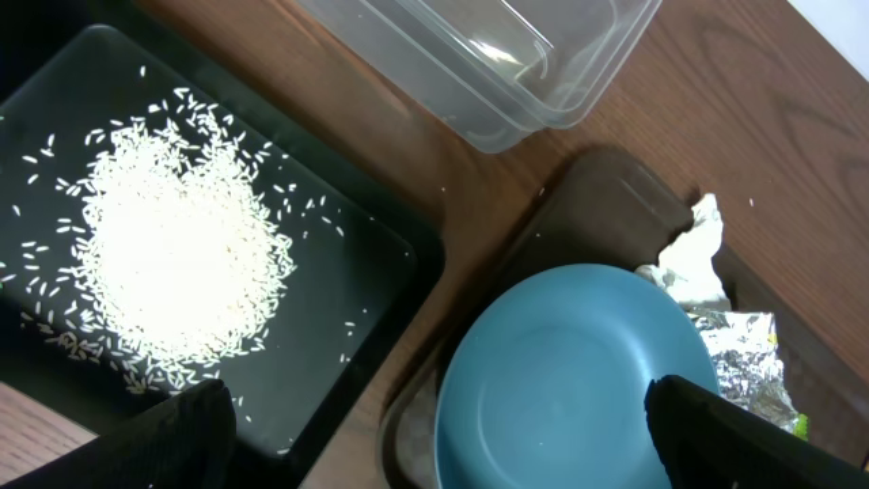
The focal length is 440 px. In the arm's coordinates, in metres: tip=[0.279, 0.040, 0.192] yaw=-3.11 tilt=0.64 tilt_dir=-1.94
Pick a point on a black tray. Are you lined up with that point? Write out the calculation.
Black tray: at (355, 273)
Going straight down, the gripper lands at: (348, 334)
Offset right in the image: about 0.002 m
Offset up in the image: about 0.039 m
Image right, in the arm's axes = (cos(yaw), sin(yaw)) = (cos(-3.11), sin(-3.11)) = (-1.000, -0.032)
Image up, in the arm's axes = (-sin(yaw), cos(yaw)) = (0.032, -1.000)
Move = offset right * image right + offset up * image up = 0.002 * (-1.000, -0.032) + 0.039 * (0.032, -1.000) = (-0.001, -0.039) m
Target = tip + move = (0.279, 0.040) + (-0.001, -0.039) = (0.278, 0.001) m
Distance to move = sqrt((-0.001)^2 + (-0.039)^2) = 0.039 m
Lined up (within 0.02 m)? 0.039 >= 0.02, so no
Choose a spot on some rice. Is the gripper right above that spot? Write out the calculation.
Rice: at (170, 258)
Going straight down, the gripper lands at: (348, 334)
Offset right in the image: about -0.107 m
Offset up in the image: about 0.044 m
Image right, in the arm's axes = (cos(yaw), sin(yaw)) = (cos(-3.11), sin(-3.11)) = (-1.000, -0.032)
Image up, in the arm's axes = (-sin(yaw), cos(yaw)) = (0.032, -1.000)
Move = offset right * image right + offset up * image up = -0.107 * (-1.000, -0.032) + 0.044 * (0.032, -1.000) = (0.108, -0.041) m
Target = tip + move = (0.279, 0.040) + (0.108, -0.041) = (0.387, -0.001) m
Distance to move = sqrt(0.108^2 + (-0.041)^2) = 0.116 m
Lined up (within 0.02 m)? 0.116 >= 0.02, so no
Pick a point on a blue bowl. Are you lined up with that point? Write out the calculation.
Blue bowl: at (570, 381)
Going straight down, the gripper lands at: (348, 334)
Offset right in the image: about 0.158 m
Offset up in the image: about -0.034 m
Image right, in the arm's axes = (cos(yaw), sin(yaw)) = (cos(-3.11), sin(-3.11)) = (-1.000, -0.032)
Image up, in the arm's axes = (-sin(yaw), cos(yaw)) = (0.032, -1.000)
Move = offset right * image right + offset up * image up = 0.158 * (-1.000, -0.032) + (-0.034) * (0.032, -1.000) = (-0.159, 0.029) m
Target = tip + move = (0.279, 0.040) + (-0.159, 0.029) = (0.120, 0.069) m
Distance to move = sqrt((-0.159)^2 + 0.029^2) = 0.162 m
Lined up (within 0.02 m)? 0.162 >= 0.02, so no
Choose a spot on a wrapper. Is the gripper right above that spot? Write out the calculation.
Wrapper: at (720, 313)
Going straight down, the gripper lands at: (348, 334)
Offset right in the image: about 0.265 m
Offset up in the image: about 0.016 m
Image right, in the arm's axes = (cos(yaw), sin(yaw)) = (cos(-3.11), sin(-3.11)) = (-1.000, -0.032)
Image up, in the arm's axes = (-sin(yaw), cos(yaw)) = (0.032, -1.000)
Move = offset right * image right + offset up * image up = 0.265 * (-1.000, -0.032) + 0.016 * (0.032, -1.000) = (-0.264, -0.024) m
Target = tip + move = (0.279, 0.040) + (-0.264, -0.024) = (0.015, 0.016) m
Distance to move = sqrt((-0.264)^2 + (-0.024)^2) = 0.265 m
Lined up (within 0.02 m)? 0.265 >= 0.02, so no
